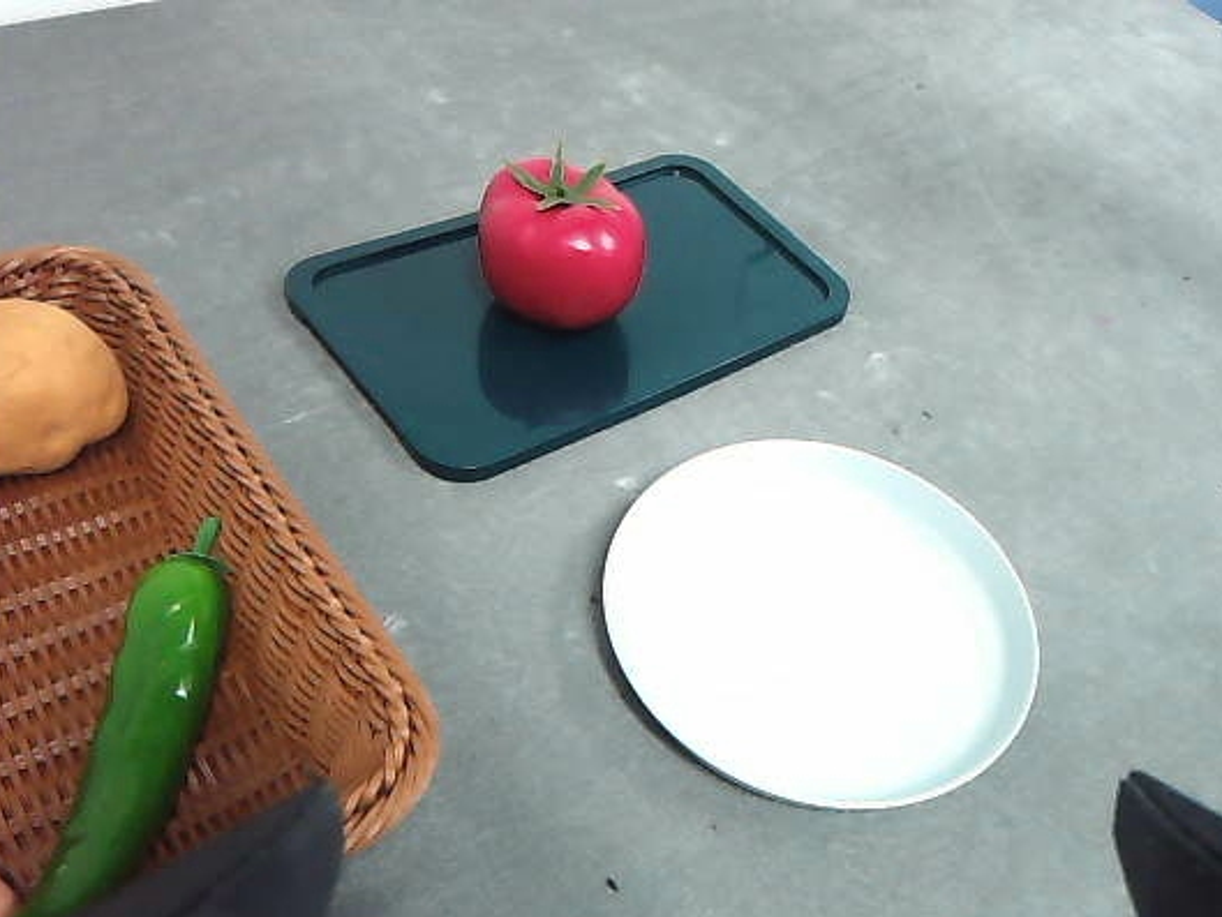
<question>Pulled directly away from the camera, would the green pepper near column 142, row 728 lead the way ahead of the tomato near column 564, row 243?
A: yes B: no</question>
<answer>B</answer>
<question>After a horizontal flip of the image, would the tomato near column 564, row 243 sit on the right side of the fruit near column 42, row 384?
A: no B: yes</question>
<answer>A</answer>
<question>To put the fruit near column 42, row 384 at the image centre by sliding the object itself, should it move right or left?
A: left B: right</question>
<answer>B</answer>
